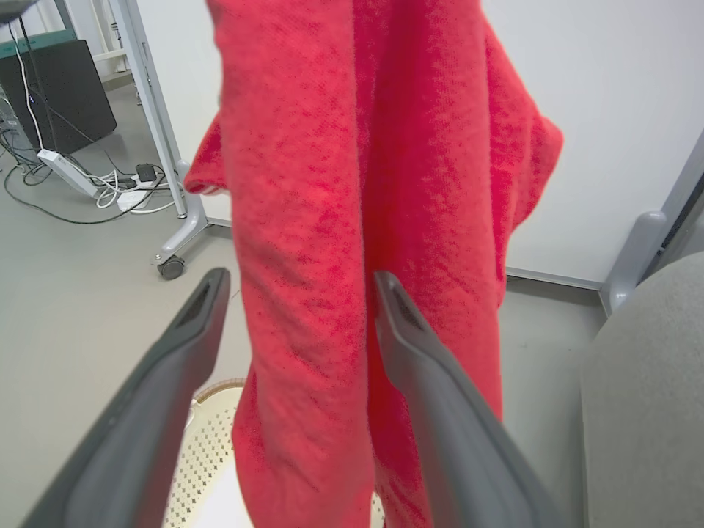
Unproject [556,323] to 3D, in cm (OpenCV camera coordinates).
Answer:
(39.8, 11.7, 75.2)

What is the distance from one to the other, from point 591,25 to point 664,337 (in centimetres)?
41.3

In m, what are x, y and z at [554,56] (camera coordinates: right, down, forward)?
(0.286, -0.295, 0.534)

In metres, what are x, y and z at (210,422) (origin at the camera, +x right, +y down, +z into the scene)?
(-0.189, 0.214, 0.460)

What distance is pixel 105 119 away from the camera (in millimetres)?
1702

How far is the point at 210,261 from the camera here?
2.960ft

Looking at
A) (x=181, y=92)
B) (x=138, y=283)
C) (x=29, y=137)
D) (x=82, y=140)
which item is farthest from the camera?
(x=82, y=140)

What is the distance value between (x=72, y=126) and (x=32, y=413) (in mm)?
1473

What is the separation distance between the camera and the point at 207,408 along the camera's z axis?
0.447 meters

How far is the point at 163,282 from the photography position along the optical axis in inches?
33.10

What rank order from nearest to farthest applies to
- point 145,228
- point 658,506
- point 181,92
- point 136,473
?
point 136,473 < point 658,506 < point 181,92 < point 145,228

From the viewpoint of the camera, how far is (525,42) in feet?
1.744

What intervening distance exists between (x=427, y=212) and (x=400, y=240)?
0.49 inches

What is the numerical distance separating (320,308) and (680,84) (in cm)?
67.2

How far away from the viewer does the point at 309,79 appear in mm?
77

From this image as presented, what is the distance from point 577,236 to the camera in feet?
2.261

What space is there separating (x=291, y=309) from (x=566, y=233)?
0.728 meters

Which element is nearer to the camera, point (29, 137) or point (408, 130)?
point (408, 130)

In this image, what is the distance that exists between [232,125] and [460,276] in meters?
0.074

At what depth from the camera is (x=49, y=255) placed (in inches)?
36.47

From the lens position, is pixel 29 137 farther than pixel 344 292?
Yes

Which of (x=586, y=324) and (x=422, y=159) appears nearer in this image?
(x=422, y=159)

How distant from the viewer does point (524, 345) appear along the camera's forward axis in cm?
71.4
